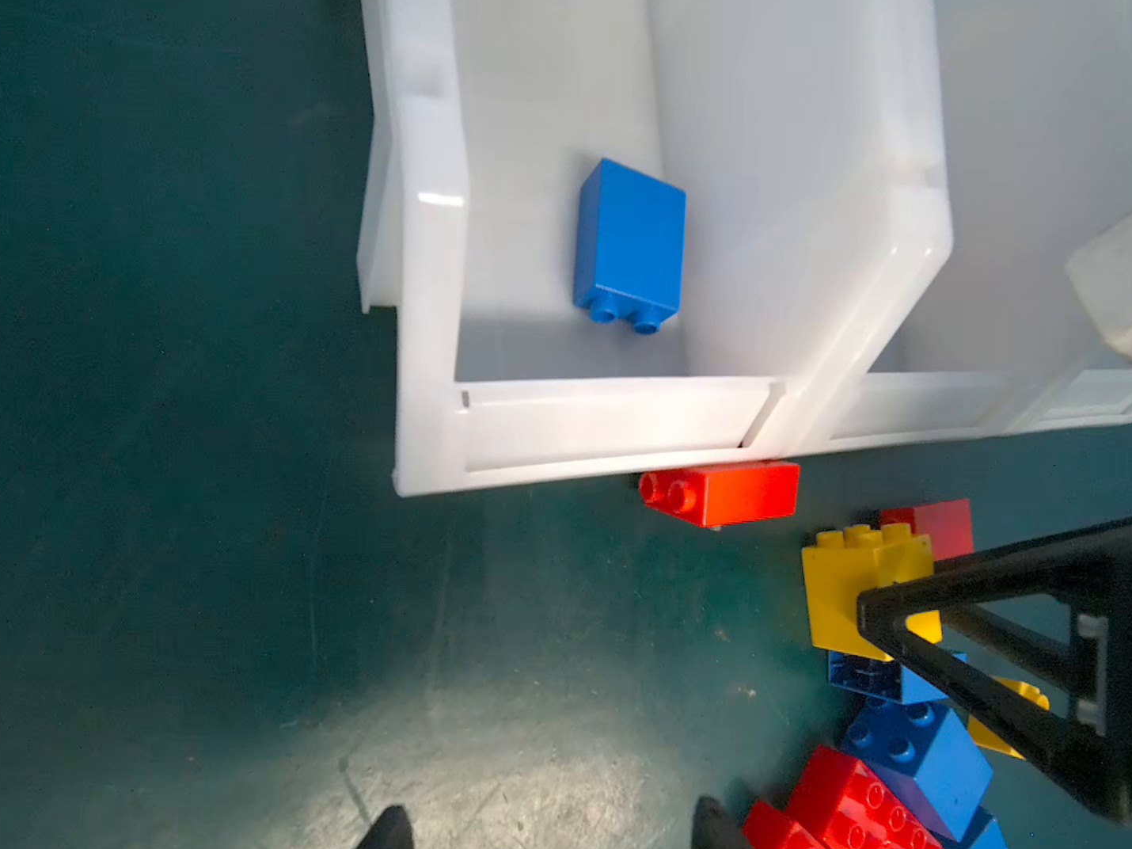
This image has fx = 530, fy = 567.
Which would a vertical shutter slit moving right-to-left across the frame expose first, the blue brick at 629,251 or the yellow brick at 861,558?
the yellow brick
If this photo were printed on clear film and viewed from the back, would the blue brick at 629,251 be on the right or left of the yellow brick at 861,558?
right
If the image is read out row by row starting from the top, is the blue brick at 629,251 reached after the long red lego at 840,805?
no
